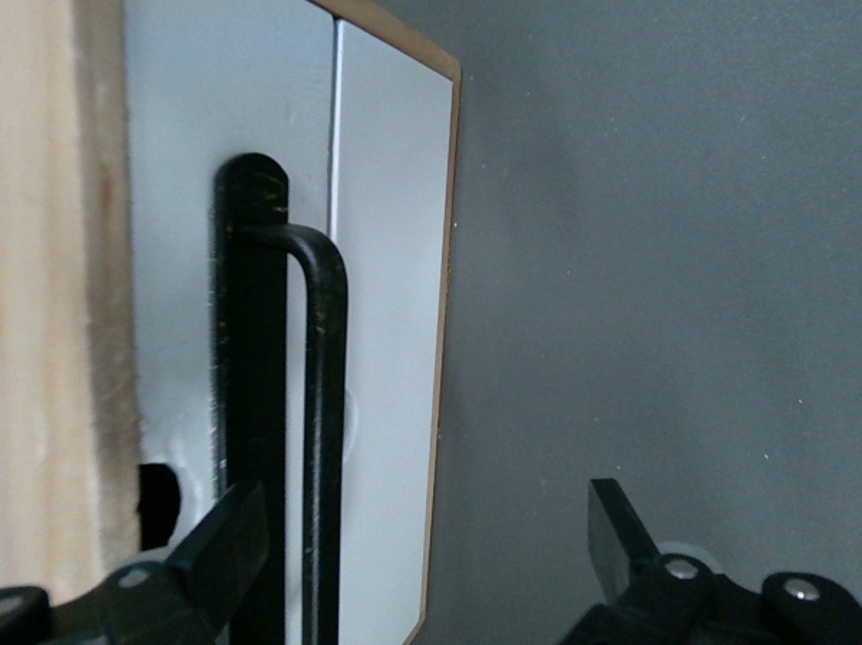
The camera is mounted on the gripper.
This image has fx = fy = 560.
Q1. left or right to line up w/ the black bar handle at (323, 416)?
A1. left

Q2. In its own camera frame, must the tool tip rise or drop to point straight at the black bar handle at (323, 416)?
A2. up

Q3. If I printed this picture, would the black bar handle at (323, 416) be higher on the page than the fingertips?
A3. yes

